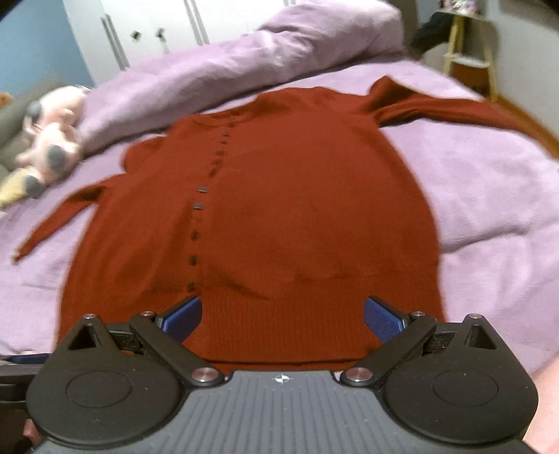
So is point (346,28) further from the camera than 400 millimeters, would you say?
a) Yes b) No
a)
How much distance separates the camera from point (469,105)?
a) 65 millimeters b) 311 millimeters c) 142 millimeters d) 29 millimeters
b)
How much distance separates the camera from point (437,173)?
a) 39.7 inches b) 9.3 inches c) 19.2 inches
b)
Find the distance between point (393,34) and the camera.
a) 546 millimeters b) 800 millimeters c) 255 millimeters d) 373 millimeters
a)
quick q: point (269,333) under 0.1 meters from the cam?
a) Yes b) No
b)
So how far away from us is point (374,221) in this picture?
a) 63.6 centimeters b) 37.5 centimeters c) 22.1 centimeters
c)
